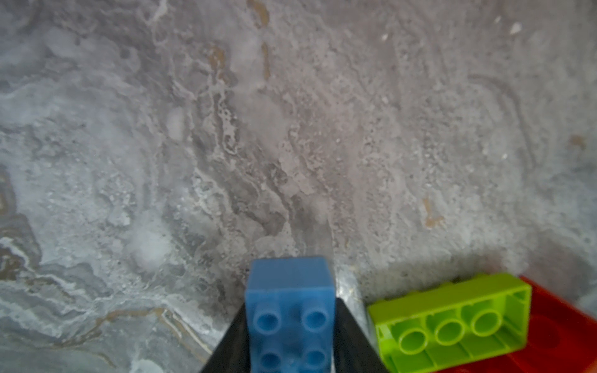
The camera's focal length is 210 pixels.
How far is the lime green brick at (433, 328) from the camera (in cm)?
8.4
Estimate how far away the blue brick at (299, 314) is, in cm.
7.5
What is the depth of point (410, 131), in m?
0.079
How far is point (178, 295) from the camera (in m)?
0.093
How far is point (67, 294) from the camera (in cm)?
9.0
